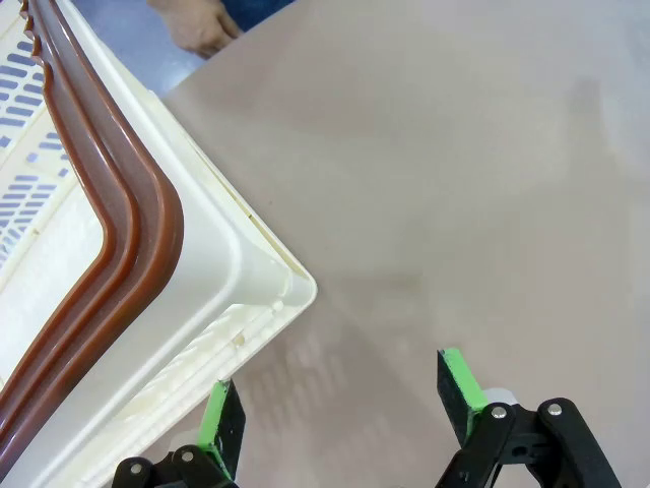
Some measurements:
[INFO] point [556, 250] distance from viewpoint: 23.6 centimetres
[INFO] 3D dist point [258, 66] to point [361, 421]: 29.1 centimetres
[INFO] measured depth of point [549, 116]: 25.3 centimetres
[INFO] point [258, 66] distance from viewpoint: 28.6 centimetres
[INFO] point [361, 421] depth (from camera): 23.3 centimetres
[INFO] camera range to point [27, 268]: 28.6 centimetres
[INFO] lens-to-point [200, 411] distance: 24.6 centimetres
